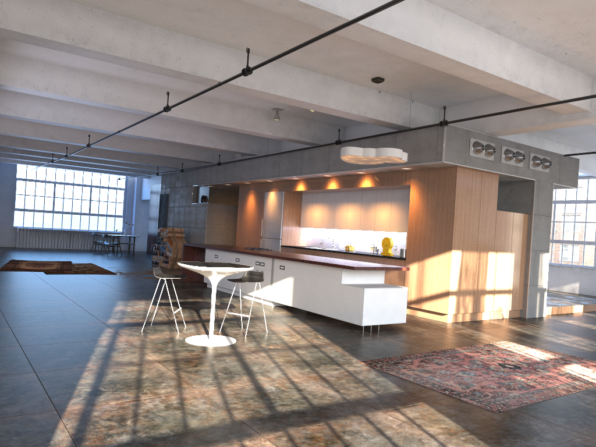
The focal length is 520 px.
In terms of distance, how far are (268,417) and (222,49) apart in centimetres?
532

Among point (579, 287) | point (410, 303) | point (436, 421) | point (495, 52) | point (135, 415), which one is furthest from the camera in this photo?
point (579, 287)

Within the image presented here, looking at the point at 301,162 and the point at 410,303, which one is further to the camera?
the point at 301,162

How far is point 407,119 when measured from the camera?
372 inches

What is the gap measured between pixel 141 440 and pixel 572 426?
327 cm

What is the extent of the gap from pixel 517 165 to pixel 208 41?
6.00m

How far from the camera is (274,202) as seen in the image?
13.6 meters

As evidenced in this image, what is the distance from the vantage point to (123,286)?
11247 millimetres

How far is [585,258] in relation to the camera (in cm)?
1623

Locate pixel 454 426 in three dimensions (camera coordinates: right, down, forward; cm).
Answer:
(104, 147, 395)

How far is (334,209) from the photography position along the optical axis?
40.9 feet

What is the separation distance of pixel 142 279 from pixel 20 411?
9.31 meters

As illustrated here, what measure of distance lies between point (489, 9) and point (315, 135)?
21.3ft

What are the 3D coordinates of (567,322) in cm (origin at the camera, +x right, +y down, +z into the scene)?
(473, 168, 985)

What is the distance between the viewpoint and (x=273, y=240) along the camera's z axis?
1352 centimetres

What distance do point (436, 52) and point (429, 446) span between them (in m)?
4.08

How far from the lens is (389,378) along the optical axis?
17.0ft

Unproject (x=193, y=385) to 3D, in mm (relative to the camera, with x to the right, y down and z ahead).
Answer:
(-1117, 1334, 4558)

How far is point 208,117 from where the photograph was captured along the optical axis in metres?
10.3

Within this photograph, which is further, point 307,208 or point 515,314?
point 307,208

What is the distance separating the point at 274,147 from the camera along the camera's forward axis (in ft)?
47.6

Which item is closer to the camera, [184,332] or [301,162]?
[184,332]

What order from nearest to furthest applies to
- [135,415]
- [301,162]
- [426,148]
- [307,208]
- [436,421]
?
[135,415], [436,421], [426,148], [301,162], [307,208]
